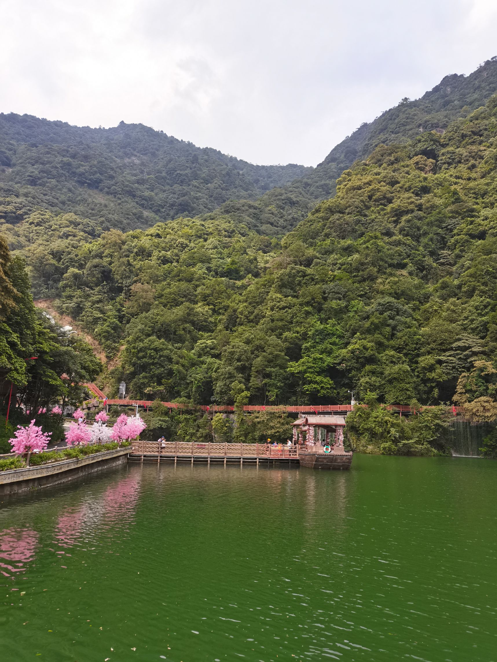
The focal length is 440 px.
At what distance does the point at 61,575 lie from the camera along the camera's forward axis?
10.1 metres

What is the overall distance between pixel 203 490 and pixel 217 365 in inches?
1081

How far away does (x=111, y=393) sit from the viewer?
55.8 m

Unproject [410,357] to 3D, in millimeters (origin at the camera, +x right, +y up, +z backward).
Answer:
(17157, -2788, -46562)

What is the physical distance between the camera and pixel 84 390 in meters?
36.2

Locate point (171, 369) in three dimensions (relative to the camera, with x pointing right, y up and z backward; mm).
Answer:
(-9371, -4703, -53344)

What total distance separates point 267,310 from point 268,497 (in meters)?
37.6

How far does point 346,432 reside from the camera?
44.3 meters

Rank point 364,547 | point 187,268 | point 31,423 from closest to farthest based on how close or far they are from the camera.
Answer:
point 364,547 → point 31,423 → point 187,268

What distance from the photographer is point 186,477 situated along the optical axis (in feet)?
90.7

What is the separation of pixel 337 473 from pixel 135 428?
57.7ft

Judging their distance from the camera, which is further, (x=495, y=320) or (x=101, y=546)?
(x=495, y=320)

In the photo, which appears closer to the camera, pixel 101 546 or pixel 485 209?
pixel 101 546

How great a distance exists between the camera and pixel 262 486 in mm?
24391

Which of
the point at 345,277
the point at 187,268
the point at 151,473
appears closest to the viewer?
the point at 151,473

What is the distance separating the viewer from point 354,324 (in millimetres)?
50531

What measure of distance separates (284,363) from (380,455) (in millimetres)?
13851

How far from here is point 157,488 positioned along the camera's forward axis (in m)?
23.0

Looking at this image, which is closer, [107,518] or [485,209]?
[107,518]

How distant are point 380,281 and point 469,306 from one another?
501 inches

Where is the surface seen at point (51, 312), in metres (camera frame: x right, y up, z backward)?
(-31.86, 2.99, -71.00)

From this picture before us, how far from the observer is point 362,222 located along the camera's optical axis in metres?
72.7

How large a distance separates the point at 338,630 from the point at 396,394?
3758 cm
